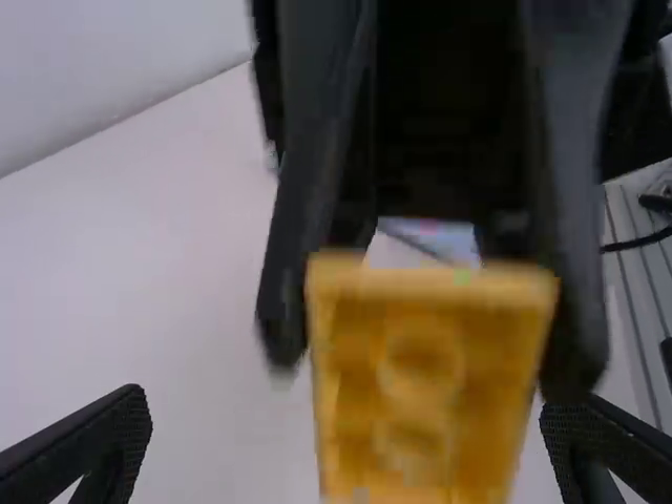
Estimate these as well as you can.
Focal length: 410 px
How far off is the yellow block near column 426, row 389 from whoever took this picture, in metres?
0.057
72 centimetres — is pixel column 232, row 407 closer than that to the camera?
Yes
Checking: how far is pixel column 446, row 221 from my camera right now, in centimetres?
12.7
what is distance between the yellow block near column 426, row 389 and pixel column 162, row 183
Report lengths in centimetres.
45.0
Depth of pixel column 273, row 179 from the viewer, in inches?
19.9
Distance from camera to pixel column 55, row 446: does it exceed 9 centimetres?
No
